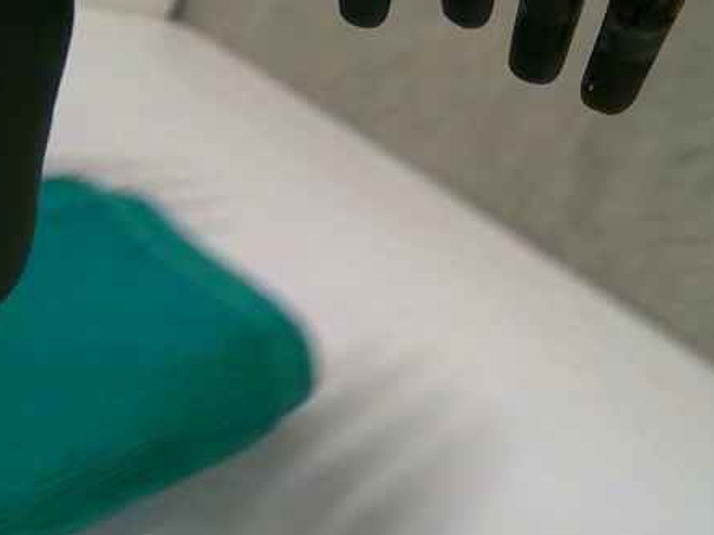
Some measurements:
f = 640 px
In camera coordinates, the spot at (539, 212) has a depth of 656 millimeters.
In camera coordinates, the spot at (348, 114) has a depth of 762 millimeters.
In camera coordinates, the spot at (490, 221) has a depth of 678 millimeters.
